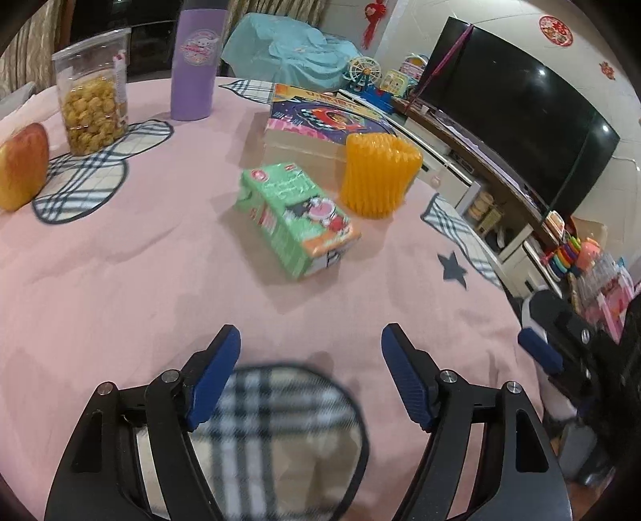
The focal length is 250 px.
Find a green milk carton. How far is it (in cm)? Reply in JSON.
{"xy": [303, 225], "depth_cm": 15.1}
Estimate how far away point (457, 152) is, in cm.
103.6
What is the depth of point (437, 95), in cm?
106.5
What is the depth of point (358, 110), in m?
0.305
